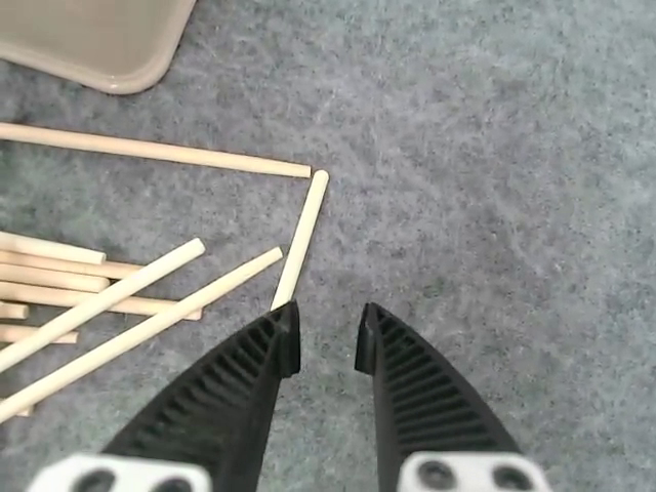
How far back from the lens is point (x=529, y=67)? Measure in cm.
I'd say 19.8cm.
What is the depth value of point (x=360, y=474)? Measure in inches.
It's 6.1in away.
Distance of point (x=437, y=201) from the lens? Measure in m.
About 0.180m from the camera.
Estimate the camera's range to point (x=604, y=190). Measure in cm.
Looks like 18.8cm.
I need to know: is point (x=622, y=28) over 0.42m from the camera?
no
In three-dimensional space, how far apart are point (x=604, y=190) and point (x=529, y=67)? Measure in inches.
About 2.4in.
